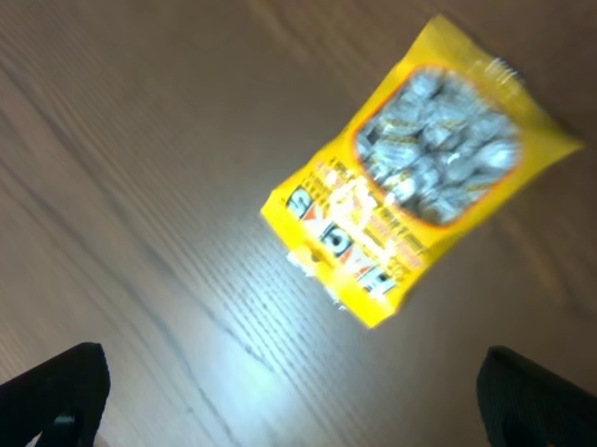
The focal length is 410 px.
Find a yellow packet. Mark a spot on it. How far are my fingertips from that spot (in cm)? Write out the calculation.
Where the fingertips would meet: pixel (284, 366), depth ≈ 9.5 cm
Yellow packet: pixel (450, 137), depth ≈ 22.6 cm
Ahead = object depth − fingertip depth = 22.6 − 9.5 = 13.1 cm
Right of the fingertips ≈ 9.2 cm
Down from the fingertips ≈ -8.2 cm
Total distance = √(ahead² + right² + down²) = √(13.1² + 9.2² + (-8.2)²) = 18.0 cm
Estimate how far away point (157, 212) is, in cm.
32.5
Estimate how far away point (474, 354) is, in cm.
25.6
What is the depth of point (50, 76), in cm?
34.9
